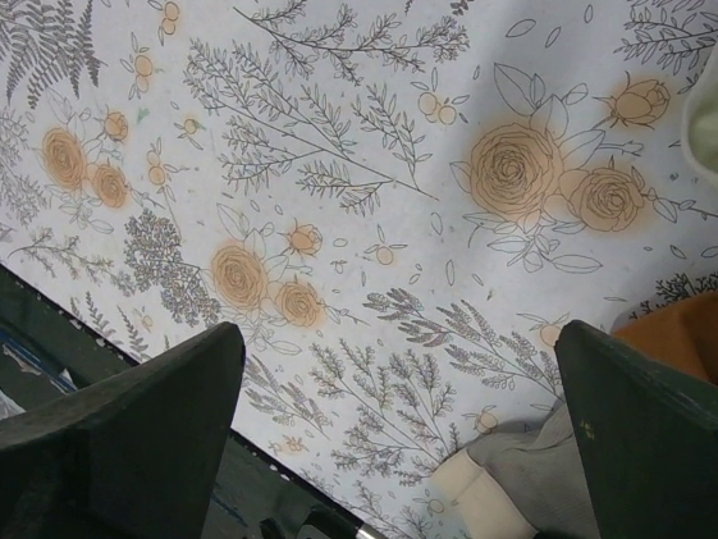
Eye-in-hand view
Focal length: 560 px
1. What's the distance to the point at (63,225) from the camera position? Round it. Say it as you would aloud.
thirty-nine centimetres
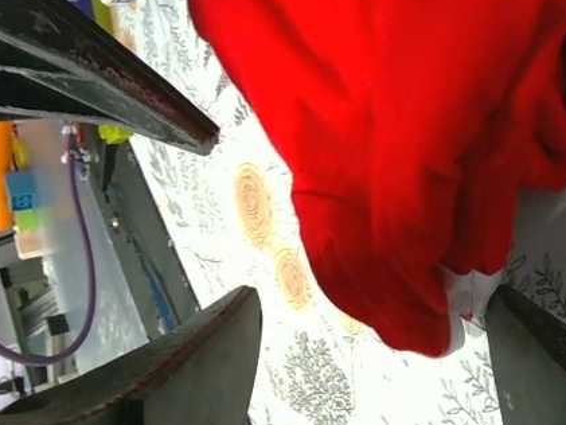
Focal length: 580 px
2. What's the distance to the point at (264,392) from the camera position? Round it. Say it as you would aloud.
thirty centimetres
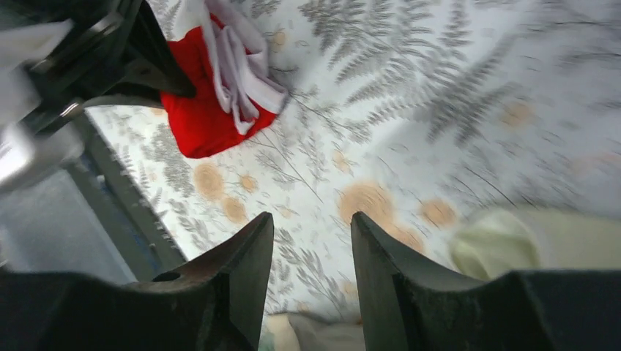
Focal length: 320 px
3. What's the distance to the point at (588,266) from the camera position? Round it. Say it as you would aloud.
eighteen centimetres
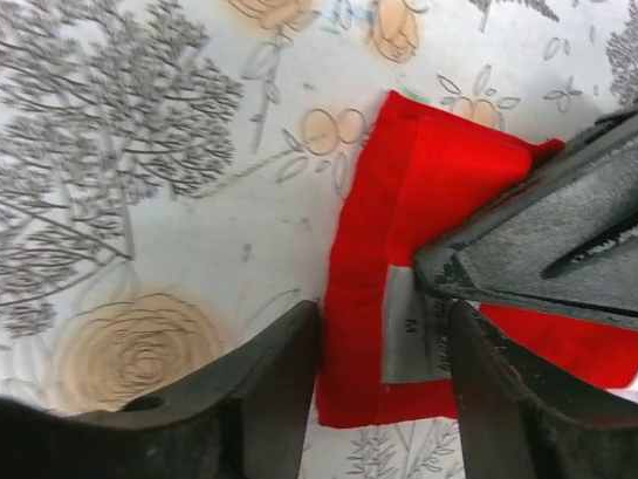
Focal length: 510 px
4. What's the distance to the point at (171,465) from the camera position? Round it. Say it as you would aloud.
five centimetres
